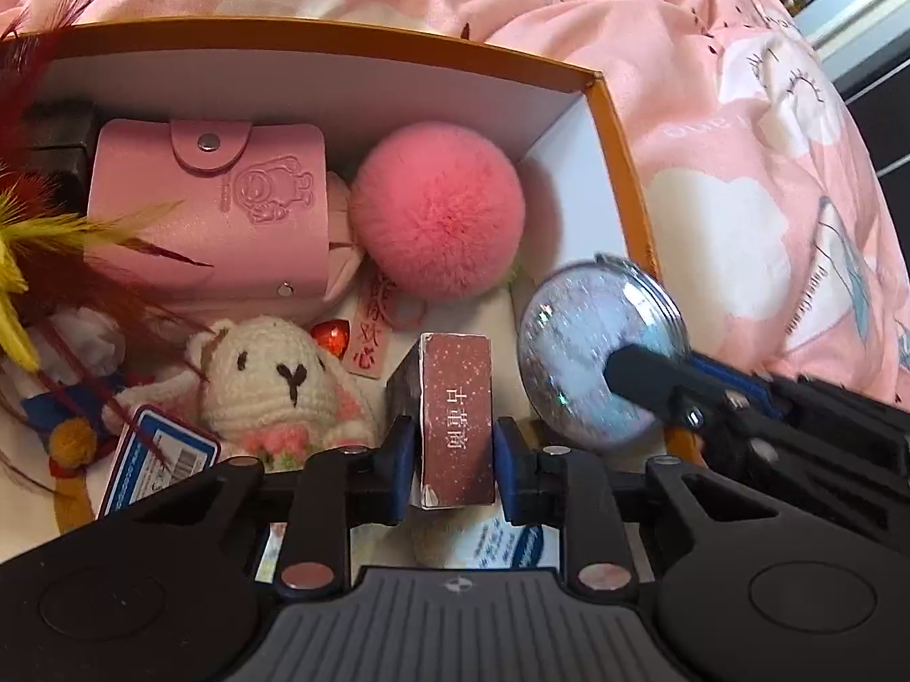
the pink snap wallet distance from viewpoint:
0.185 metres
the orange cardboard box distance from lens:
0.204 metres
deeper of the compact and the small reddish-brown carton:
the compact
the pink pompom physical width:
0.082 metres
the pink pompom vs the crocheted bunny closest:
the crocheted bunny
